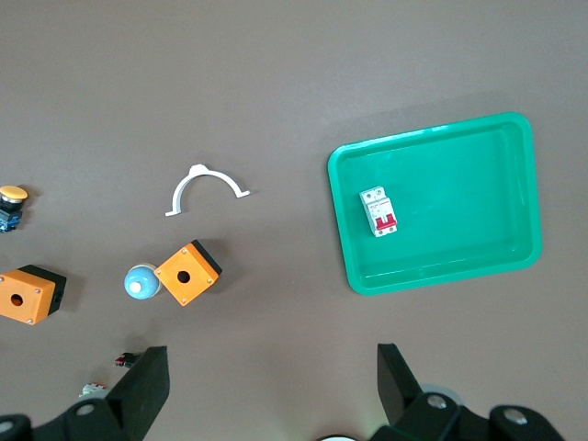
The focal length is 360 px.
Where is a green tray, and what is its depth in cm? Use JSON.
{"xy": [457, 181], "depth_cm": 60.4}
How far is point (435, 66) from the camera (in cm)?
57.7
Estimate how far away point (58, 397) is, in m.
0.710
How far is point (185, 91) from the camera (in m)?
0.599
